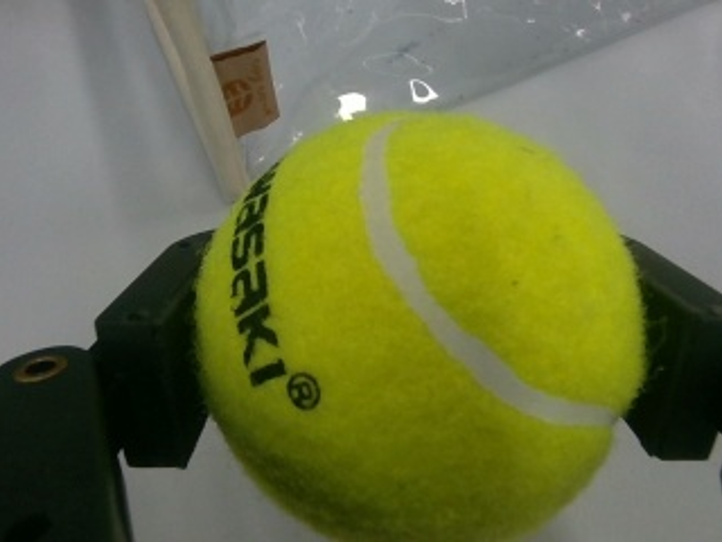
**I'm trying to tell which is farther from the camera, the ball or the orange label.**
The orange label

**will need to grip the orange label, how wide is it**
15 mm

